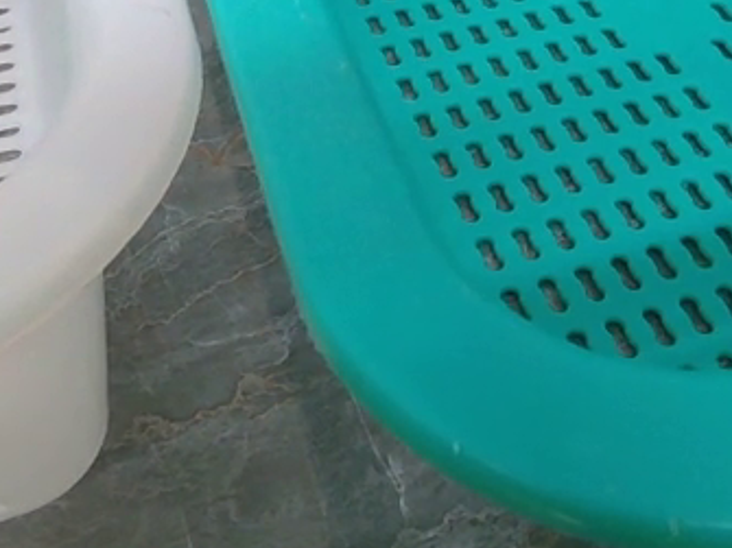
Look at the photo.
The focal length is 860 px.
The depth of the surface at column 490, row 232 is 0.204m.
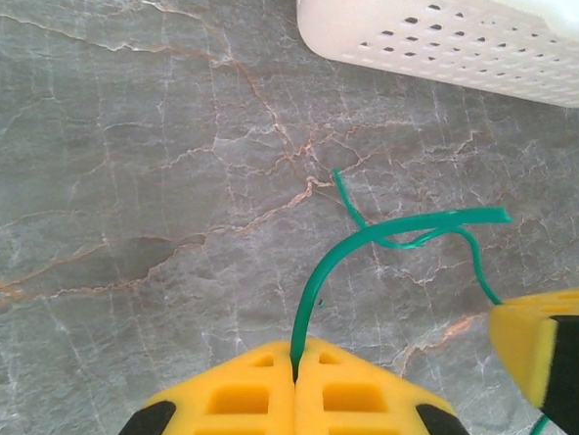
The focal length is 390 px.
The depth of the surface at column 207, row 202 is 0.159m.
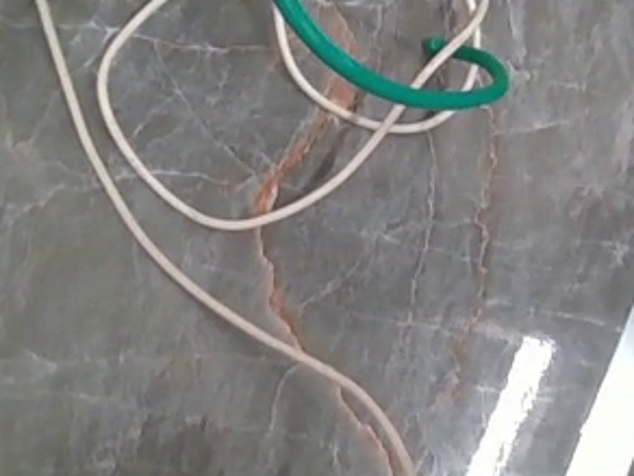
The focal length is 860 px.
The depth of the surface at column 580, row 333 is 0.175m.
